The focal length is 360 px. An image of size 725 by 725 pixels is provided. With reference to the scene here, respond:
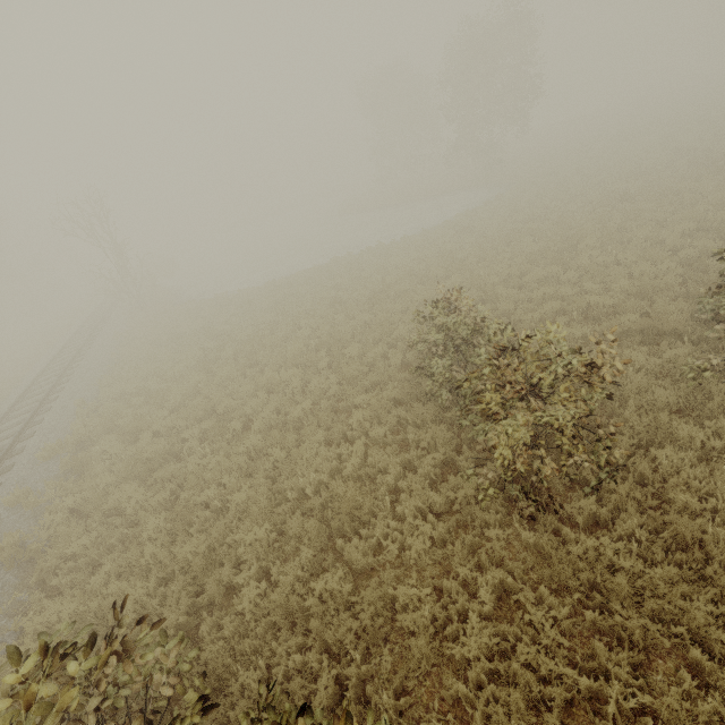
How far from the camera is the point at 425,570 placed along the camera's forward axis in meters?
5.51

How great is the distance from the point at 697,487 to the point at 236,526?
7.49 metres

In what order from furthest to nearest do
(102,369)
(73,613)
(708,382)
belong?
(102,369)
(708,382)
(73,613)

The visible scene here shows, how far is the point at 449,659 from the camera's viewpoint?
451 centimetres

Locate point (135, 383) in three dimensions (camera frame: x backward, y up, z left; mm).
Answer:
(-14125, -817, 8850)

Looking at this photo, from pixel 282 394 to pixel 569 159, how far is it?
95.4ft

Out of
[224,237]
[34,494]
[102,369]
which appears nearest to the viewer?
[34,494]

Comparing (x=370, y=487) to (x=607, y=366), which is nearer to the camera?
(x=607, y=366)

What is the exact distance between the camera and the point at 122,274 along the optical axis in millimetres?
26641

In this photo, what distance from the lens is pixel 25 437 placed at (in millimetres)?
12484

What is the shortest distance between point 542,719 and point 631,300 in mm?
9072

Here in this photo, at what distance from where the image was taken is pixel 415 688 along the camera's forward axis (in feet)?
14.1

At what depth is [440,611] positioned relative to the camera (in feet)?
15.8

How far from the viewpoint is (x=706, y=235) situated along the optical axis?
1109cm

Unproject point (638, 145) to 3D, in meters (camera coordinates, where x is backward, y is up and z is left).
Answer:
(-24.58, 14.71, -18.70)

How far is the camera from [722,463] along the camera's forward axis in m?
5.00

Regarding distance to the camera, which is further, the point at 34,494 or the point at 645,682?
the point at 34,494

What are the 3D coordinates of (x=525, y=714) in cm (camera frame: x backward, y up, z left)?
(-376, -365, -169)

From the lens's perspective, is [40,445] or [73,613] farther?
[40,445]

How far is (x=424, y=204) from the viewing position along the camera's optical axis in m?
32.5
